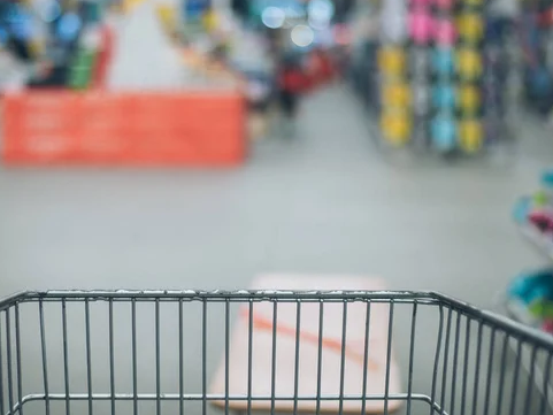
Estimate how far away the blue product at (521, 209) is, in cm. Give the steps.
Edge pixels: (528, 196), (517, 223)
Real size ≈ 16.7 cm
Size in pixels = sqrt((528 - 517)^2 + (223 - 196)^2) = 29 px
Focal length ≈ 760 px
Depth = focal length * real size / size in pixels = 760 * 16.7 / 29 = 437.7 cm
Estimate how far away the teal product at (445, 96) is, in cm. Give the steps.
Edge pixels: (444, 83), (444, 110)
Real size ≈ 34.2 cm
Size in pixels = 110 - 83 = 27 px
Depth = focal length * real size / size in pixels = 760 * 34.2 / 27 = 962.7 cm
